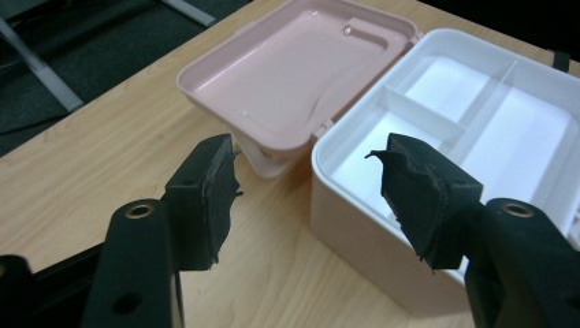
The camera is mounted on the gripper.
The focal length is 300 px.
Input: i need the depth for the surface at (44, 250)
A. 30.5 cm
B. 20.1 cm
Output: A
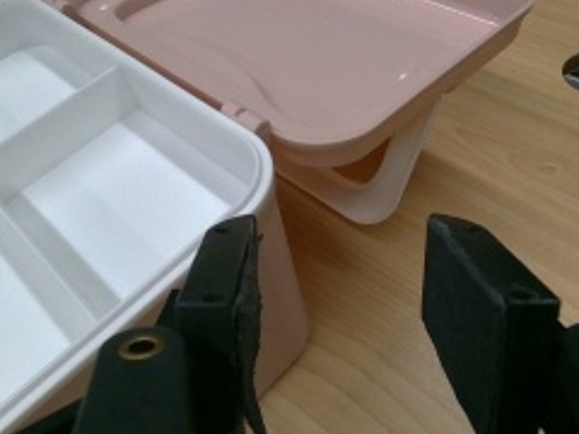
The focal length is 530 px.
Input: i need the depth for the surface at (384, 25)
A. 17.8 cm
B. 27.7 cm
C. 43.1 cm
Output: B
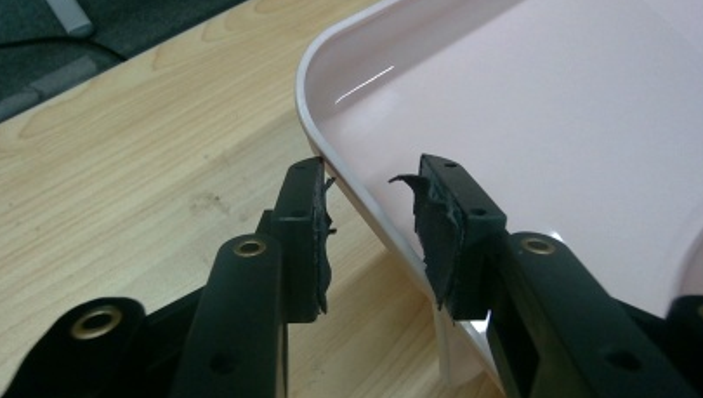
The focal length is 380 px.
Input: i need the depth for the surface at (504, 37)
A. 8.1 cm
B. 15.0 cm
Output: B
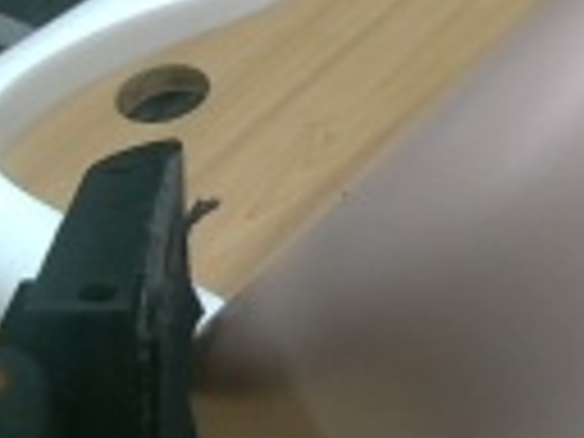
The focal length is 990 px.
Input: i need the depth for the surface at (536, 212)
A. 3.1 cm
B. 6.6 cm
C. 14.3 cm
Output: B
